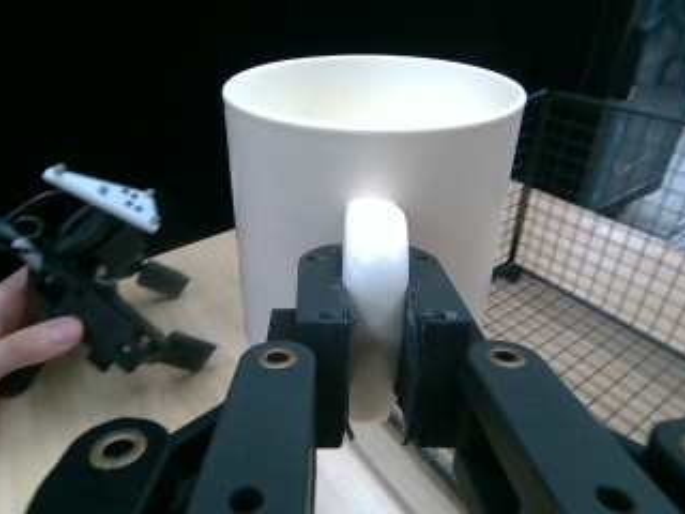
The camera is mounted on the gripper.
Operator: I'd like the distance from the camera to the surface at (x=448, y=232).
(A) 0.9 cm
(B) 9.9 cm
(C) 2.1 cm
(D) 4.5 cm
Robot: B
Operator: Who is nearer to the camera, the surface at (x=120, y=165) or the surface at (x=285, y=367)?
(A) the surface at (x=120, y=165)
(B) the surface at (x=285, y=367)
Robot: B
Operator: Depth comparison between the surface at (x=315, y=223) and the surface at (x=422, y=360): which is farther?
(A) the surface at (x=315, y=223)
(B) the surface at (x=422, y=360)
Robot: A
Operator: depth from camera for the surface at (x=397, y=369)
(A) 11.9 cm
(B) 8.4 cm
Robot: B
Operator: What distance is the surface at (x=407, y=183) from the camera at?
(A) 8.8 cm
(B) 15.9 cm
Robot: A
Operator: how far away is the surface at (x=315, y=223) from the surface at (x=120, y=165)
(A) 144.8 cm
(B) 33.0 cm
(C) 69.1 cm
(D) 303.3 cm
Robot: C
